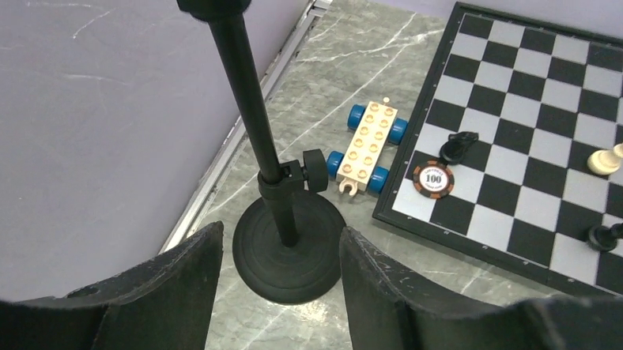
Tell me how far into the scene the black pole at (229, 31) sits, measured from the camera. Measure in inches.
Approximately 4.6 in.
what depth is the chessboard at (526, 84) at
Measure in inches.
Approximately 14.7 in.
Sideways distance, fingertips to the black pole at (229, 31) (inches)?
0.7 in to the left.
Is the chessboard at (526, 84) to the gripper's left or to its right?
Right.
